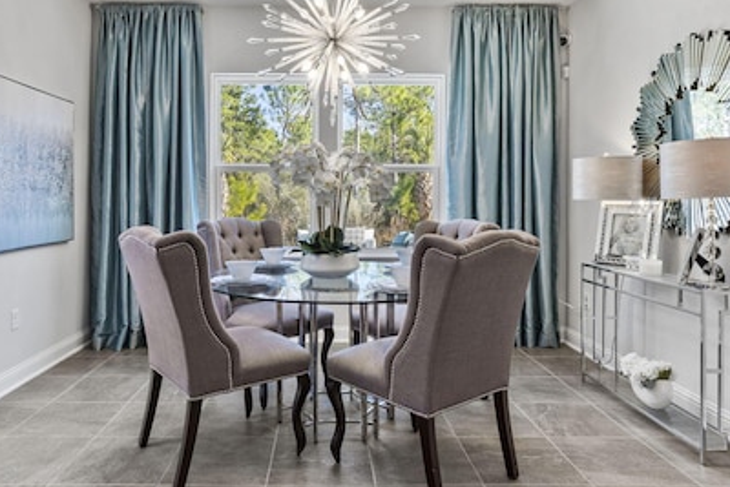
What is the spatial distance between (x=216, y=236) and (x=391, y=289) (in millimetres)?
1481

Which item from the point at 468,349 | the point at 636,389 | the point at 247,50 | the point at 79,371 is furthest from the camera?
the point at 247,50

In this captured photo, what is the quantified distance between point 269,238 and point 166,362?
150 centimetres

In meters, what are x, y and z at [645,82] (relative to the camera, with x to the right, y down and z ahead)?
(1.65, -0.96, 3.44)

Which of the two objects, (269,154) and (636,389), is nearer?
(636,389)

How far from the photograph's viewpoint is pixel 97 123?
4.09 metres

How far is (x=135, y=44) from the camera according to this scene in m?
4.10

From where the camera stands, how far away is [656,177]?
10.5 feet

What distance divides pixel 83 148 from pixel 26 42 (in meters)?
0.97

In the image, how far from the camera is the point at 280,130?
439 centimetres

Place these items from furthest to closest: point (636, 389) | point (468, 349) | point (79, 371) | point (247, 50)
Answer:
point (247, 50) > point (79, 371) > point (636, 389) > point (468, 349)

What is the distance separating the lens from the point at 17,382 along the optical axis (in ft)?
10.6

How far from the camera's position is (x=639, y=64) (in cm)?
349

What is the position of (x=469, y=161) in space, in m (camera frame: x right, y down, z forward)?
(0.78, -0.63, 4.33)

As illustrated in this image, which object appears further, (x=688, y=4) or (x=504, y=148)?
(x=504, y=148)

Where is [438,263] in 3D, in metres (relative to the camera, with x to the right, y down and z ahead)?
(0.24, 0.06, 1.89)

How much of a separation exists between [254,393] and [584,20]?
3454mm

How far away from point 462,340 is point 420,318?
7.2 inches

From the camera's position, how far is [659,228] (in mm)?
3179

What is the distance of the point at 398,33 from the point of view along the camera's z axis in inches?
171

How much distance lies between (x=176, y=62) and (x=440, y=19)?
2060mm

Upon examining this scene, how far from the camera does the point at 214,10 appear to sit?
4253mm

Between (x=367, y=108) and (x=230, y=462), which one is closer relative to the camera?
(x=230, y=462)
